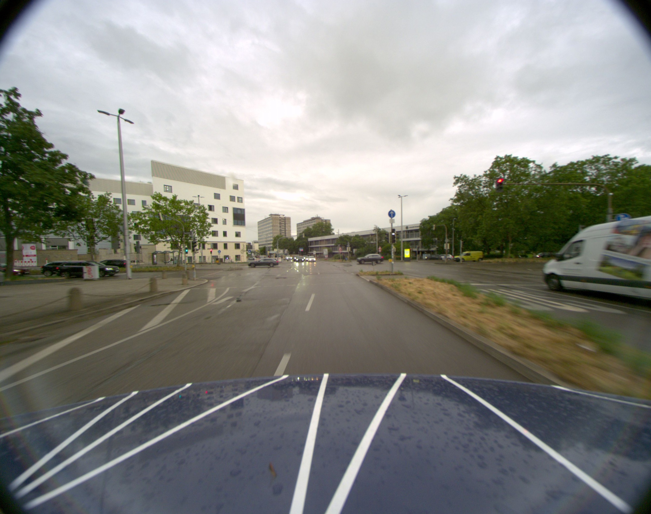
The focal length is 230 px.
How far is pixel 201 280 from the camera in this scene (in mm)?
17332

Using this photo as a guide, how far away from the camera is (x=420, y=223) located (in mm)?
72178

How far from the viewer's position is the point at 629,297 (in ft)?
21.9

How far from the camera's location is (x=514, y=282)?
44.8ft

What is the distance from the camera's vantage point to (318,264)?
39.8 m

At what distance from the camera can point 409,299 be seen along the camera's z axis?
308 inches

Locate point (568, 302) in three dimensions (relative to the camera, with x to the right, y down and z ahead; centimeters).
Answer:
(879, 154, 829)

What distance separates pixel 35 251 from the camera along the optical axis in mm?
37773

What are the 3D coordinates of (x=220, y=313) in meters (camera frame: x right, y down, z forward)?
(-3.50, 1.76, 7.51)

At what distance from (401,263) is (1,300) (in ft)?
130

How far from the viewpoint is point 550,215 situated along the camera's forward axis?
32.1 meters

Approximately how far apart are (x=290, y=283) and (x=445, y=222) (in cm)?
5448

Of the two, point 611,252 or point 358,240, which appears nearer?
point 611,252

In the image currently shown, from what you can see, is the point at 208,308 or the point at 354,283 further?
the point at 354,283

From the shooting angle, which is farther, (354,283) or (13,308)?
(354,283)

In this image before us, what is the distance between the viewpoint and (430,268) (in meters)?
27.2

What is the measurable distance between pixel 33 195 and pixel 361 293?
23378 millimetres

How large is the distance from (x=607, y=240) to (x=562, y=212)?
95.9 feet

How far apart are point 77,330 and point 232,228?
70.4m

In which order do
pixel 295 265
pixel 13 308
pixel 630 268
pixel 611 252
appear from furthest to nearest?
pixel 295 265
pixel 13 308
pixel 611 252
pixel 630 268

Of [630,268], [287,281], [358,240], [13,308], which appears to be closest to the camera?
[630,268]

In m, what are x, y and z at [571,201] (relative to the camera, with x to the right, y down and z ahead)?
(30.75, -7.25, 28.75)

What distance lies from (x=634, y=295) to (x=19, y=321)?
56.5 feet
